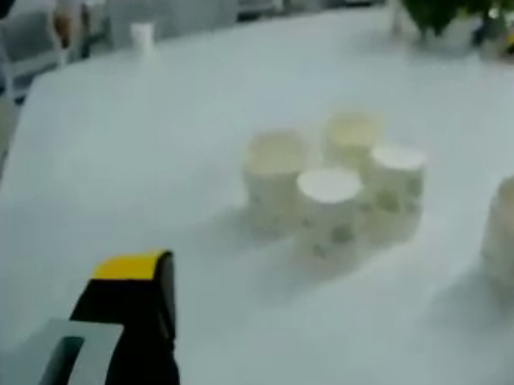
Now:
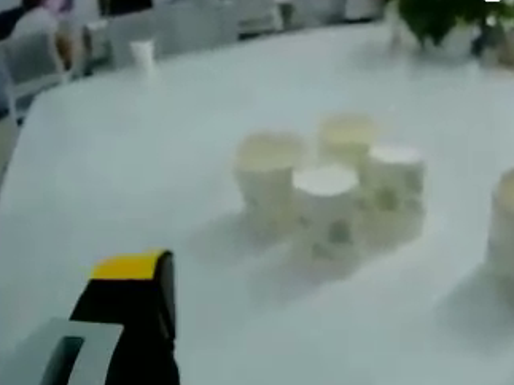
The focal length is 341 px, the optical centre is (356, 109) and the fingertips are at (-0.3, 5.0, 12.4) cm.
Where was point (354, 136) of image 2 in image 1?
[357, 138]
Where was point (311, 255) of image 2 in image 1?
[312, 253]
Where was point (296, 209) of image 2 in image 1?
[300, 211]
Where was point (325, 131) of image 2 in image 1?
[329, 130]
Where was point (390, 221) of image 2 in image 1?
[391, 222]
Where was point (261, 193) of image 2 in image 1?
[265, 192]
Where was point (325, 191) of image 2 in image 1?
[330, 199]
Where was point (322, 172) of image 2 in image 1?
[325, 174]
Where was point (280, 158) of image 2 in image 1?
[287, 161]
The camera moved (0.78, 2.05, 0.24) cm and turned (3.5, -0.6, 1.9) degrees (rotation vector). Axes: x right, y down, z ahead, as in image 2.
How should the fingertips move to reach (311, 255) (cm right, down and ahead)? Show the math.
Same point in image 1: (312, 253)
Lens distortion: noticeable, but triangulation still works here
With the camera's turn undone = (312, 253) rotated by (-3.5, 0.6, -1.9) degrees = (320, 279)
Disparity in y = 279 - 255 = 24 px
Pixels from centre = 279 - 109 = 170 px
Depth = (focal length * move down - pixels from centre * move ahead) / disparity = (341 * 2.05 - 170 * 0.24) / 24 = (699.05 - 40.8) / 24 = 658.25 / 24 = 27.4 cm
Right of the camera: about -3.9 cm
Down from the camera: about 12.6 cm
Offset = (right, down, depth) - fingertips = (-3.9, 12.6, 27.4) - (-0.3, 5.0, 12.4) = (-3.6, 7.6, 15.0) cm
Is that point where the fingertips would close? no
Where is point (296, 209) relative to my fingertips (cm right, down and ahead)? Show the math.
Same point in image 1: (300, 211)
Lens distortion: small
With the camera's turn undone = (300, 211) rotated by (-3.5, 0.6, -1.9) degrees = (306, 236)
Disparity in y = 236 - 209 = 27 px
Pixels from centre = 236 - 109 = 127 px
Depth = (focal length * move down - pixels from centre * move ahead) / disparity = (341 * 2.05 - 127 * 0.24) / 27 = (699.05 - 30.48) / 27 = 668.57 / 27 = 24.8 cm
Right of the camera: about -4.5 cm
Down from the camera: about 7.5 cm
Offset = (right, down, depth) - fingertips = (-4.5, 7.5, 24.8) - (-0.3, 5.0, 12.4) = (-4.2, 2.5, 12.4) cm
Is that point where the fingertips would close? no
